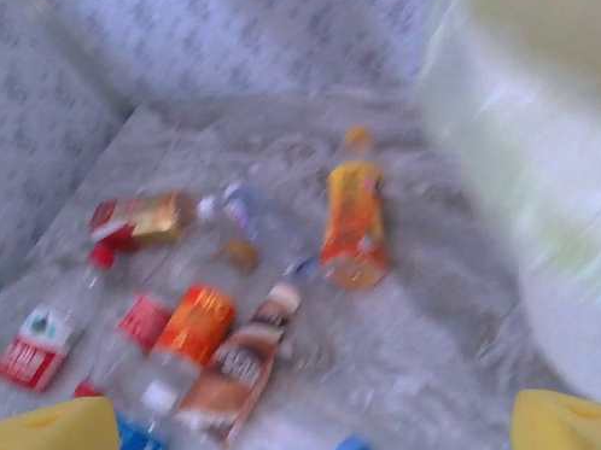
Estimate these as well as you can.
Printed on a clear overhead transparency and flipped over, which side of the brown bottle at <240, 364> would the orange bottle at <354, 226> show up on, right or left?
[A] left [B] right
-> A
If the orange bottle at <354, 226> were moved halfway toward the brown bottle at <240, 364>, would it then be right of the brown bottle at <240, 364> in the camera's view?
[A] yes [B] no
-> A
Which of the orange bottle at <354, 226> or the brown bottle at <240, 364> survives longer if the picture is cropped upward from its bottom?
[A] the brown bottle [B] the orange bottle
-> B
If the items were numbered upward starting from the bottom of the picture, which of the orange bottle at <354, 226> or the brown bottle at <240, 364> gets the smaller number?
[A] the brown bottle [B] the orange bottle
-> A
